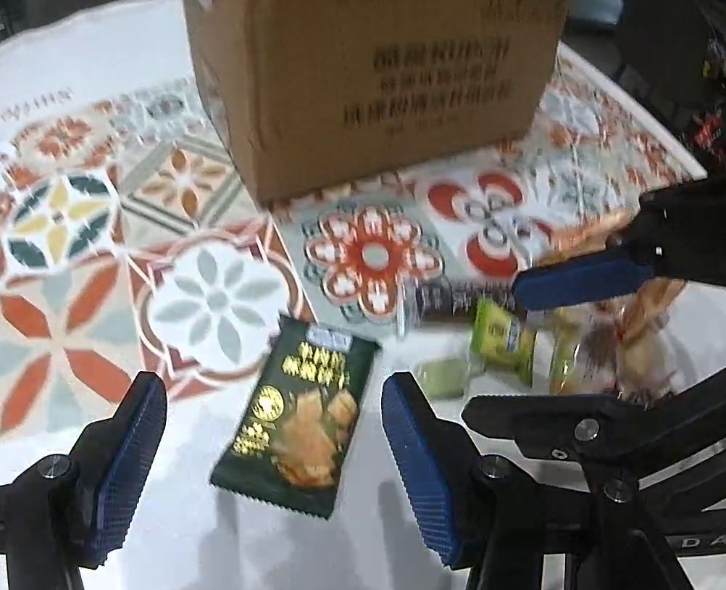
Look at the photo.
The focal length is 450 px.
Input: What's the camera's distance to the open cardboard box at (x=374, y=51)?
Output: Approx. 0.201m
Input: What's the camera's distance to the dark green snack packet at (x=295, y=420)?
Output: Approx. 0.184m
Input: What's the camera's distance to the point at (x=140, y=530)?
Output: Approx. 0.156m
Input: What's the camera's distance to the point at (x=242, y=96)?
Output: Approx. 0.199m
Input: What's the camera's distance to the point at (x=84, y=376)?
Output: Approx. 0.188m
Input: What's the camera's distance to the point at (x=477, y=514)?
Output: Approx. 0.074m
